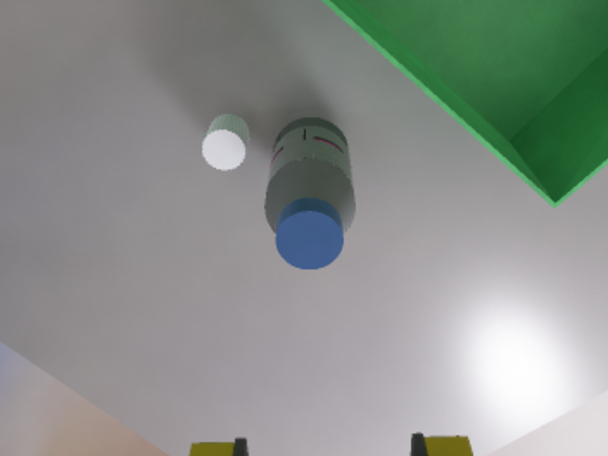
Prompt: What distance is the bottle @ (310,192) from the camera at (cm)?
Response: 27.4 centimeters.

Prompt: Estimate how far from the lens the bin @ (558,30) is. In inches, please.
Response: 12.5 inches.

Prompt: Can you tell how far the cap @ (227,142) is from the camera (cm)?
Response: 32.5 centimeters.

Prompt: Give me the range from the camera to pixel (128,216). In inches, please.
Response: 14.9 inches.

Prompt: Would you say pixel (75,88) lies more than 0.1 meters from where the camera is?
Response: Yes.

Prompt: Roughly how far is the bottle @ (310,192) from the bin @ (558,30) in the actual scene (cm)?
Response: 16.1 centimeters.

